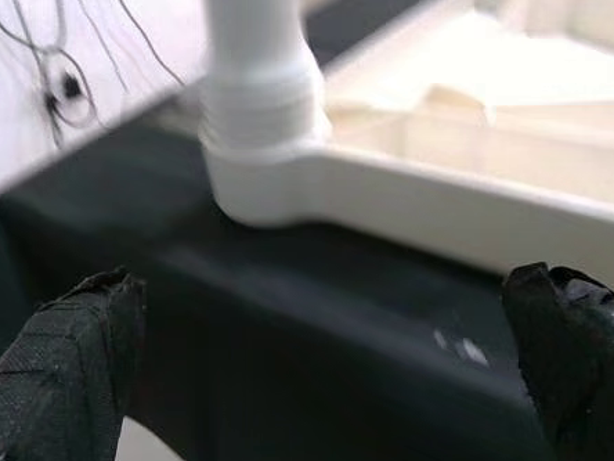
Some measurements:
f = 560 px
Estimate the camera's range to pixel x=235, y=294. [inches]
8.8 inches
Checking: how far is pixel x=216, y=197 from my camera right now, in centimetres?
27.3 centimetres
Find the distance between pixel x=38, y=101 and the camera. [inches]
51.6 inches
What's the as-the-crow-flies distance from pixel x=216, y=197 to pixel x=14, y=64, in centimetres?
120.1 centimetres
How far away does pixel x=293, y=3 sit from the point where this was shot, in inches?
9.0 inches
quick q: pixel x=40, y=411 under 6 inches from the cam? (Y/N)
Y
